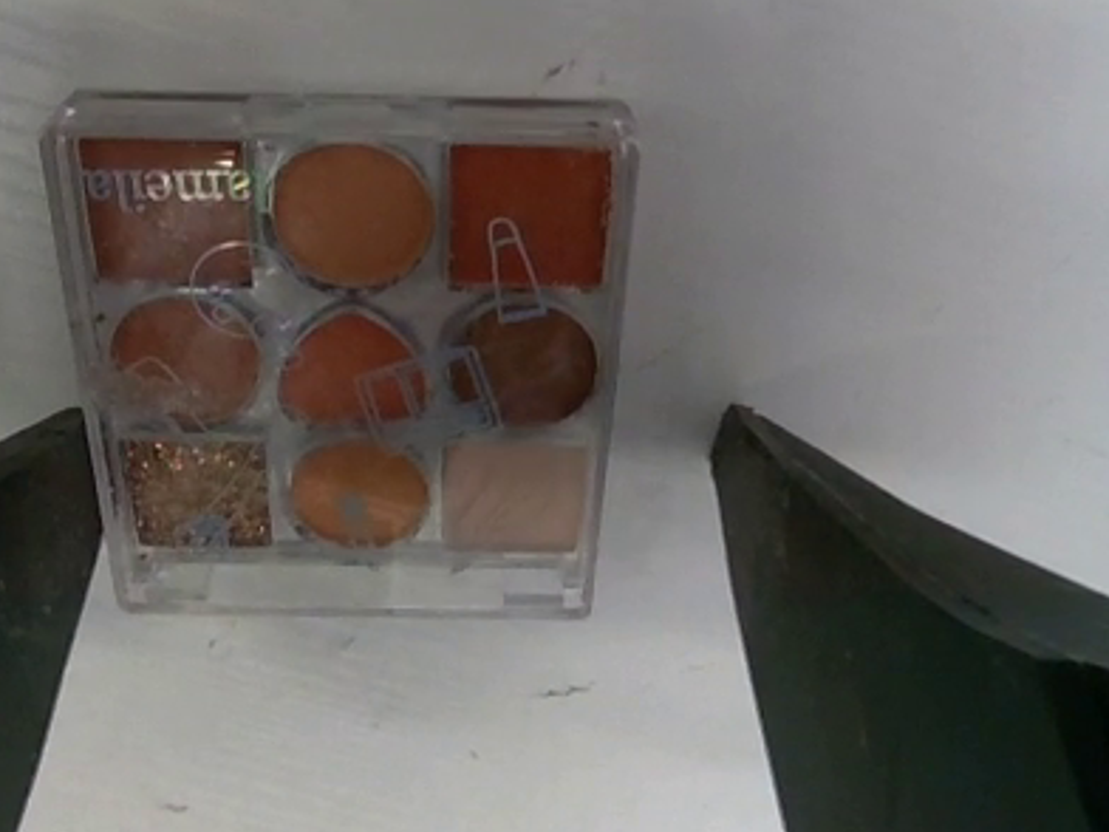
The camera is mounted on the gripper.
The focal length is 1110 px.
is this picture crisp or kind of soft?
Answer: it's kind of soft and a bit dim, with fine details looking blurry.
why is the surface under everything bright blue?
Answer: it isn't blue, the surface is a whitish grey with a few dark marks.
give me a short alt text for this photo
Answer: makeup palette between dark gripper jaws
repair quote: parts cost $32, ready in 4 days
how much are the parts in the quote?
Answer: the parts cost $32.
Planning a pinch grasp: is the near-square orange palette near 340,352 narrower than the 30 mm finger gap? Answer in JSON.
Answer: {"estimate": false}
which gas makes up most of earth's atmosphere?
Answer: nitrogen
